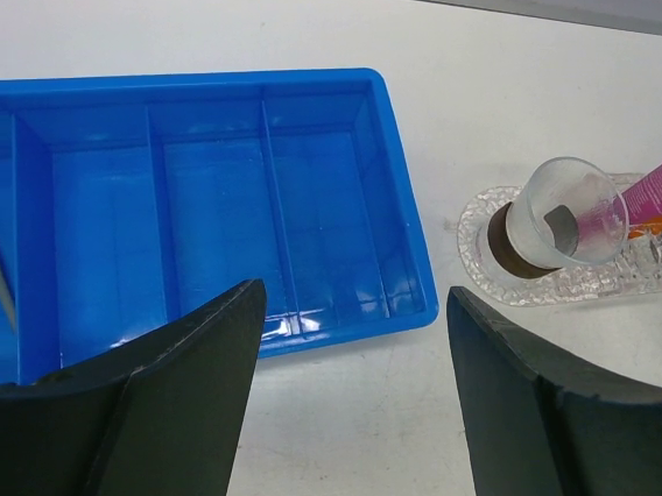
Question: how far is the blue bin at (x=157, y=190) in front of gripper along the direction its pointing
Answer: Close to 15.4 cm.

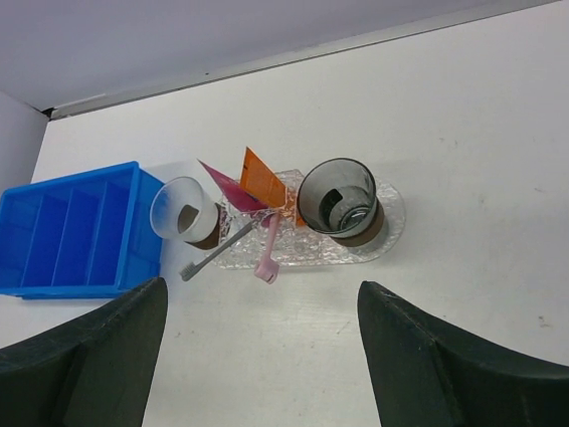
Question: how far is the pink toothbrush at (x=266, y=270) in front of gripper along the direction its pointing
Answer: Close to 14.4 cm.

